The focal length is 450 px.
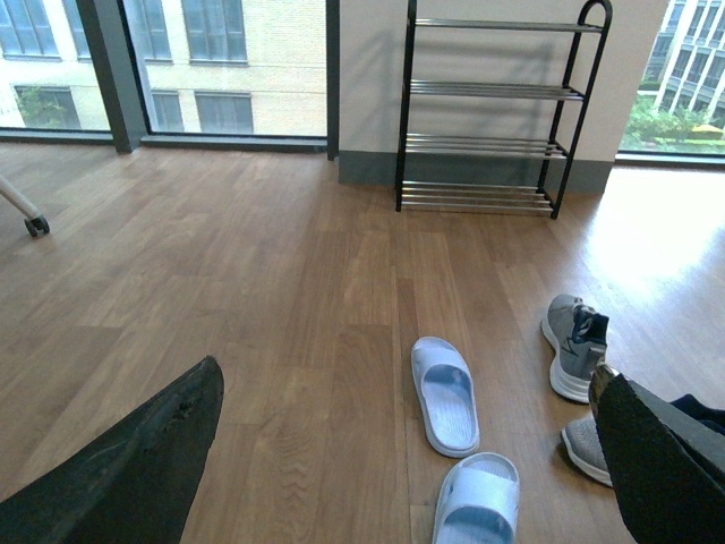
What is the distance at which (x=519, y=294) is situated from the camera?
3.337 ft

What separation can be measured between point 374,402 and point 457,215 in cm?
80.1

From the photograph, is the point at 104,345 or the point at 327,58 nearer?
the point at 104,345

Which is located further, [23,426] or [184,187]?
[184,187]

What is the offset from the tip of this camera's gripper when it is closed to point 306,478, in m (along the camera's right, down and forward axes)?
(-0.086, 0.256, 0.522)

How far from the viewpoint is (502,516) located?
21.26 inches

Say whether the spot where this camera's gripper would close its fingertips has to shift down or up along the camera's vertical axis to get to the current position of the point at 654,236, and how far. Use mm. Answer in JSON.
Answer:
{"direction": "up", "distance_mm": 143}

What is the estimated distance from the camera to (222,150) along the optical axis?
192.0 cm

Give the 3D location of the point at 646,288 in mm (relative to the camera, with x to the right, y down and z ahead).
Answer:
(668, 24, 1054)

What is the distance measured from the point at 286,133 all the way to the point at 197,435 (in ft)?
6.458

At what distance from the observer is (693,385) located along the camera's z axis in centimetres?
78.9

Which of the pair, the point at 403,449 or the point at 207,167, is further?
the point at 207,167

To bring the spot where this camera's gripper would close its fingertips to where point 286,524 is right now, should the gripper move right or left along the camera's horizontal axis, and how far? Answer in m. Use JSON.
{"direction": "left", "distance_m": 0.105}

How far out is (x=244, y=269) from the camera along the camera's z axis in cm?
109.8

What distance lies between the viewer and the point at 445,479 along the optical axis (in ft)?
2.020

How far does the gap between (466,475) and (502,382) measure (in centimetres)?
23.3

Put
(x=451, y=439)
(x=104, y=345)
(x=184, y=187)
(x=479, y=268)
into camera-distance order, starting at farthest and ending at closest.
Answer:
(x=184, y=187)
(x=479, y=268)
(x=104, y=345)
(x=451, y=439)

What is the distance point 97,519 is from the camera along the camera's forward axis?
60 mm

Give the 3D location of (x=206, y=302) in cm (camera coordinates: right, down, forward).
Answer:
(-33.4, 5.1, 97.0)

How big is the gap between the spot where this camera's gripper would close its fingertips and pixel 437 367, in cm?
68.5

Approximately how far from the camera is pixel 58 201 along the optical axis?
1.425 meters

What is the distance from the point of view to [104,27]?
1.676 meters

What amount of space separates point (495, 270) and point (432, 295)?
0.205 meters

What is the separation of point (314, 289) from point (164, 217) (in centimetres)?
61.7

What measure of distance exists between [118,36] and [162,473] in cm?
212.9

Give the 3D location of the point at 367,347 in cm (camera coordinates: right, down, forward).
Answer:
(1.0, 13.0, 85.7)

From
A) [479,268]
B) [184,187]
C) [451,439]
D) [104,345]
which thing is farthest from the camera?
[184,187]
